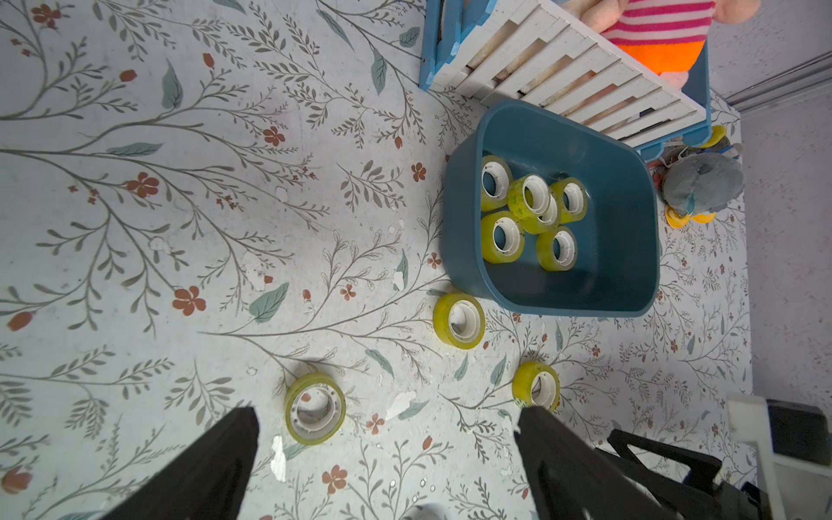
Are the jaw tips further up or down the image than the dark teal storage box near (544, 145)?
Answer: down
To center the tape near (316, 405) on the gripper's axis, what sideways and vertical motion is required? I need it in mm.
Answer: left: 61 mm and down: 109 mm
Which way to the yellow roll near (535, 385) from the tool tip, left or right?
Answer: right
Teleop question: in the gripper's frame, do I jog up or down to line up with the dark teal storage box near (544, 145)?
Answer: up
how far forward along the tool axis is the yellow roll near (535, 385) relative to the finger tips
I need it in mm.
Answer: 165 mm
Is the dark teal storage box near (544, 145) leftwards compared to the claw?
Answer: no
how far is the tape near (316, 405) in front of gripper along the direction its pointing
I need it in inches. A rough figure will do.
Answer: 4 in
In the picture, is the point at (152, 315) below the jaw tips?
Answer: no
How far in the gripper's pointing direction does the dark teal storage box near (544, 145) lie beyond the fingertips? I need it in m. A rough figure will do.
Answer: 0.26 m
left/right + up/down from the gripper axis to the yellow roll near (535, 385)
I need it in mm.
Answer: right: 155 mm and down: 176 mm
